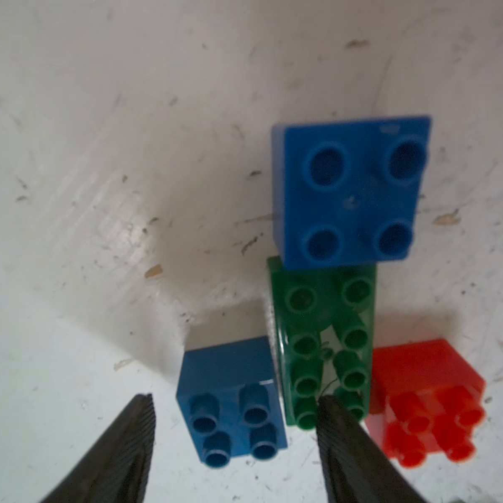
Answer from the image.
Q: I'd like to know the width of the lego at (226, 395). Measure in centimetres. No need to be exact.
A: 3 cm
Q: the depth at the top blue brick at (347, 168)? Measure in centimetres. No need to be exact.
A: 6 cm
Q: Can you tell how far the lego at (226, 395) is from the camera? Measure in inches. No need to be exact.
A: 3 in
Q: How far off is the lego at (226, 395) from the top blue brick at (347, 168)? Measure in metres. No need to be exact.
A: 0.07 m
